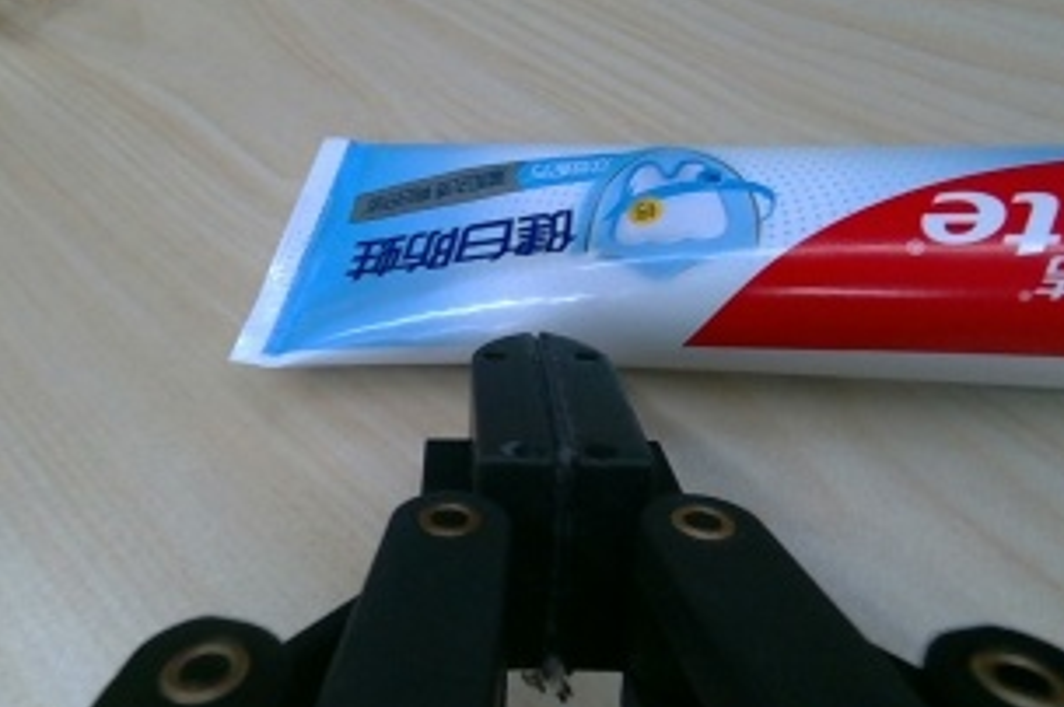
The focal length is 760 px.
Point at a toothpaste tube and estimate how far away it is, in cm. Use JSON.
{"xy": [985, 264], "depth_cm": 10.9}
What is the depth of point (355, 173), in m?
0.15
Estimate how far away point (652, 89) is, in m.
0.17
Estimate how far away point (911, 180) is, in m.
0.12
